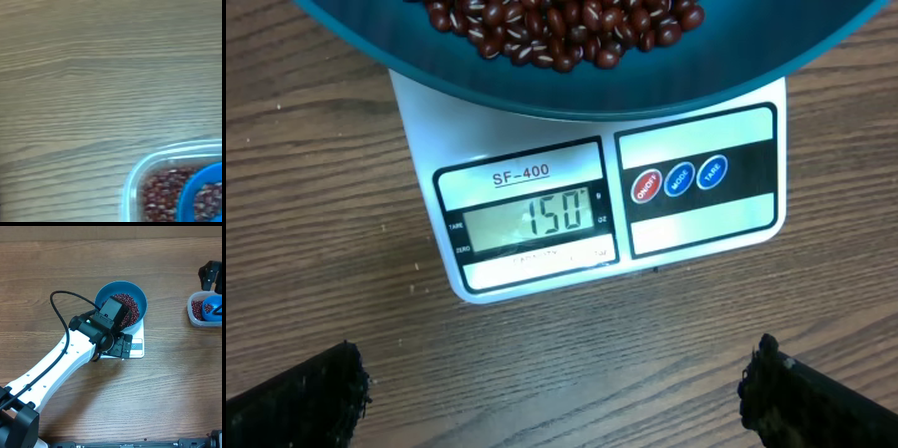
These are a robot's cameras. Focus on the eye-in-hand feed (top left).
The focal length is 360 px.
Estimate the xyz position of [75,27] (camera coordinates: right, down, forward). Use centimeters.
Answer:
(-4.5, -10.3, 44.0)

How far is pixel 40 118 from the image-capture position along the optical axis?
413 mm

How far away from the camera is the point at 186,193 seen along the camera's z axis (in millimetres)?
297

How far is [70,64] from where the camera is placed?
0.426m

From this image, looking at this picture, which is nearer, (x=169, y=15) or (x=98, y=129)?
(x=98, y=129)

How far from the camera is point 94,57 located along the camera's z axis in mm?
424

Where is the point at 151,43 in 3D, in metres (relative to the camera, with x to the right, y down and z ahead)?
(0.046, -0.077, 0.415)

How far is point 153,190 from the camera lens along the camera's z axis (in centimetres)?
32.3

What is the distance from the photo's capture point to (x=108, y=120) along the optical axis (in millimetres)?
397

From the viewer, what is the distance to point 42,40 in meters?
0.444

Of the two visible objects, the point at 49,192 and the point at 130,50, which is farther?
the point at 130,50

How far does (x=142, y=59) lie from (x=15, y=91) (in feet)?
0.509

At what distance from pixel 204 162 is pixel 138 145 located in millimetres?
85

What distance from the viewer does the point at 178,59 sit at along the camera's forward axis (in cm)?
40.4

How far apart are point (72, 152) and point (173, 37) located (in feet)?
0.568

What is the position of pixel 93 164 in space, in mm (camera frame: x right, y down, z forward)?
(-19, 57, 385)

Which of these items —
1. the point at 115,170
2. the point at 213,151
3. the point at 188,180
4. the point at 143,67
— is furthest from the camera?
the point at 143,67

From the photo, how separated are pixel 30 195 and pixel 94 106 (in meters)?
0.121

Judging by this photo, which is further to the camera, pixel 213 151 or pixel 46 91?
pixel 46 91

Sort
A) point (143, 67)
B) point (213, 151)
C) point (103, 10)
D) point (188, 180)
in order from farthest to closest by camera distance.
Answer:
point (103, 10) > point (143, 67) > point (188, 180) > point (213, 151)

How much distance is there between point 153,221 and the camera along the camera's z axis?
1.029 feet

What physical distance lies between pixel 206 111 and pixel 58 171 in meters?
0.169

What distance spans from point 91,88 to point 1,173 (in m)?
0.140
